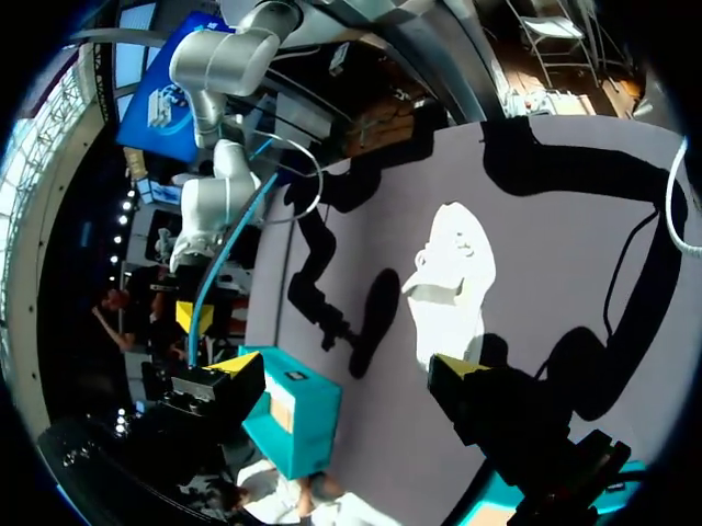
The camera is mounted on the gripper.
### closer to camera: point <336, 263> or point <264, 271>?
point <336, 263>

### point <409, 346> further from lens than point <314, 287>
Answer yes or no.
no

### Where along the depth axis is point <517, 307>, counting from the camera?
approx. 11.7 inches

